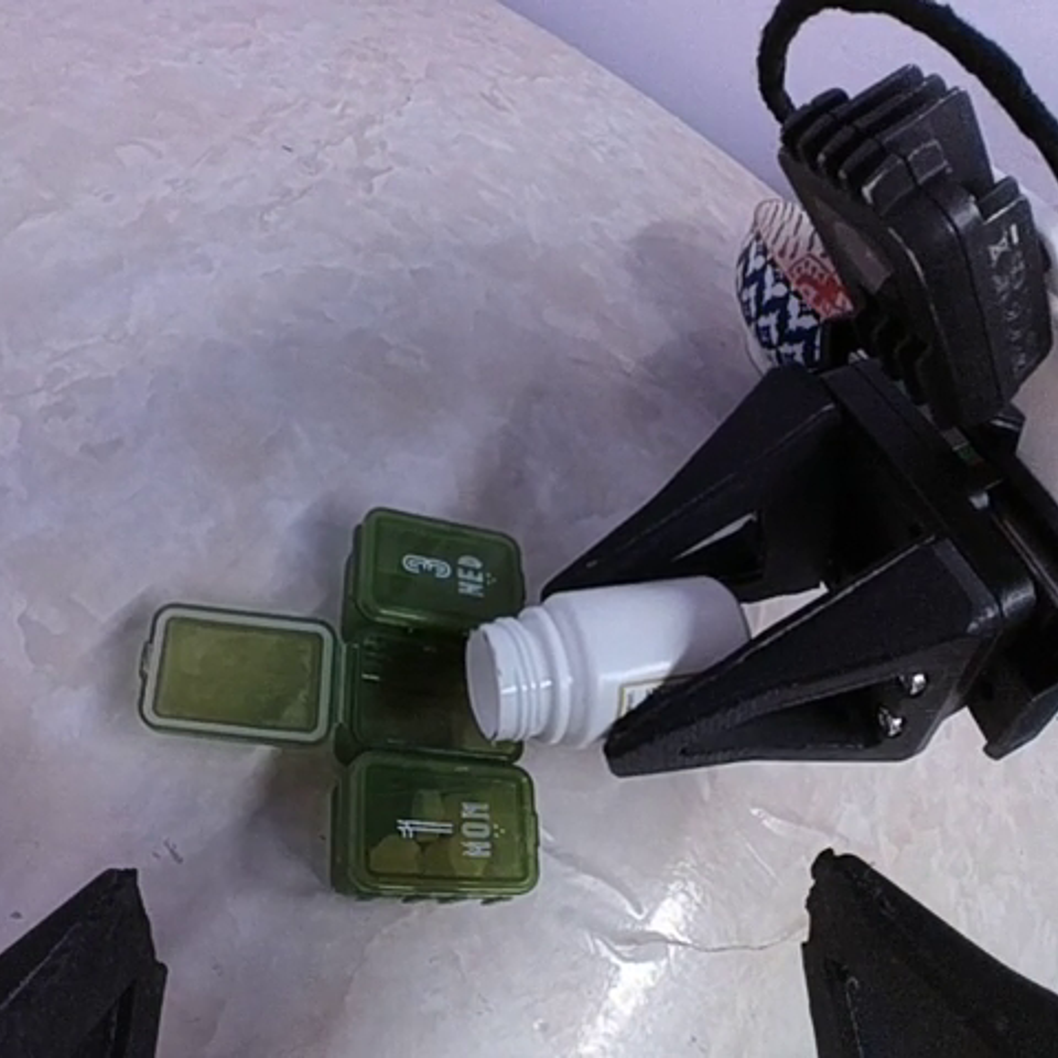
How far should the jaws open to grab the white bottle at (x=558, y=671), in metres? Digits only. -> 0.025
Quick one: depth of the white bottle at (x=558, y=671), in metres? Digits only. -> 0.147
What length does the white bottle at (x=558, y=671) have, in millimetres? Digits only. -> 59
